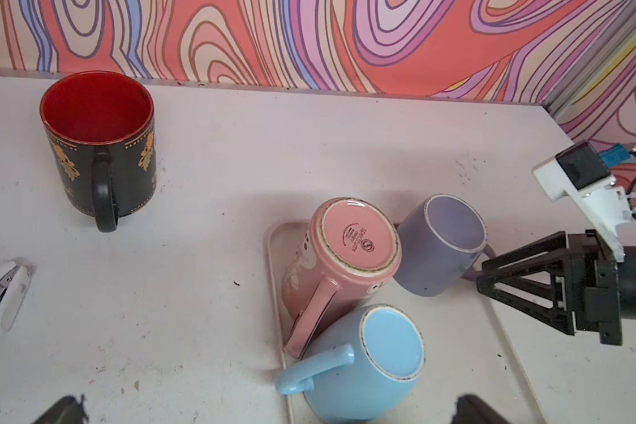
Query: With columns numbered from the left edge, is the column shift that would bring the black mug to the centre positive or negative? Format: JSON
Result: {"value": "positive"}
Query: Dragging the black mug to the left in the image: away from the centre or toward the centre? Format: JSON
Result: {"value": "away from the centre"}
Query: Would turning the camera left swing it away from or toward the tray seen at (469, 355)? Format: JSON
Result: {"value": "away from"}
